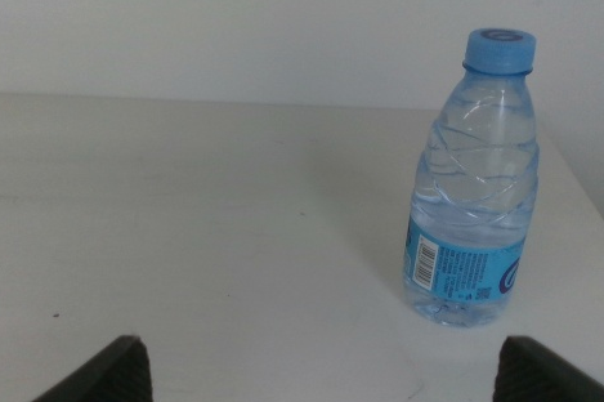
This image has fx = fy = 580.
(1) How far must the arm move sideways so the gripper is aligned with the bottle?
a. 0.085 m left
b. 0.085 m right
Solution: b
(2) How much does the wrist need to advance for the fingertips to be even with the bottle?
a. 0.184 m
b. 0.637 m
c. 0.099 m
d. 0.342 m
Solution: a
